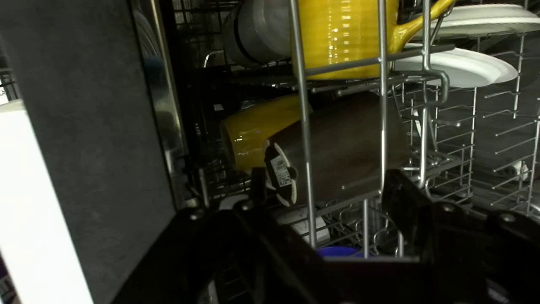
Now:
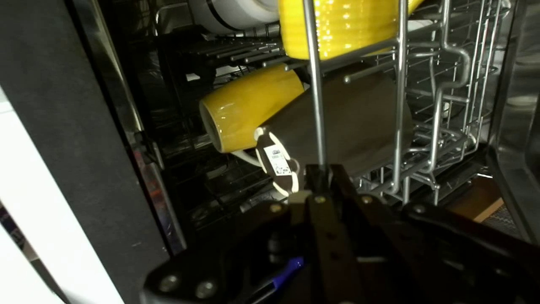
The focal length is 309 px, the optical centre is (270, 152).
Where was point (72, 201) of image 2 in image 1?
[79, 239]
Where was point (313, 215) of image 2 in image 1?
on the gripper
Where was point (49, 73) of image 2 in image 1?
[77, 44]
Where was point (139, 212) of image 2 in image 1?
hidden
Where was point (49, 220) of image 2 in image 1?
[48, 265]
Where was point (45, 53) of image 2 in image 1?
[76, 15]
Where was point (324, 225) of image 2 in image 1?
on the gripper
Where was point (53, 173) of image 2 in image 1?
[58, 193]
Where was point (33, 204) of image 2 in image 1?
[31, 240]
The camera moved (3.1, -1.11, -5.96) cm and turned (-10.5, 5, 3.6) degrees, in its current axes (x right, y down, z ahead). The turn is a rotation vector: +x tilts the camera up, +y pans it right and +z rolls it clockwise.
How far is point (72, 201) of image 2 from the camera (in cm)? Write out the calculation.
Same point in image 1: (79, 239)
Lens distortion: small
With the camera's turn undone = (79, 239) rotated by (10.5, -5, -3.6) degrees = (52, 196)
Parallax in x = 52 - 72 = -20 px
Pixels from centre = 52 - 270 = -218 px
Depth = (focal length × move right - pixels from centre × move ahead) / parallax = (309 × 3.1 - (-218) × (-5.96)) / (-20) = (957.9 - 1299.28) / (-20) = -341.38 / (-20) = 17.1 cm
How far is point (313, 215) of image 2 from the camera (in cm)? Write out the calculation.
Same point in image 1: it moves with the camera, so can't triangulate
Depth ≈ 11.4 cm
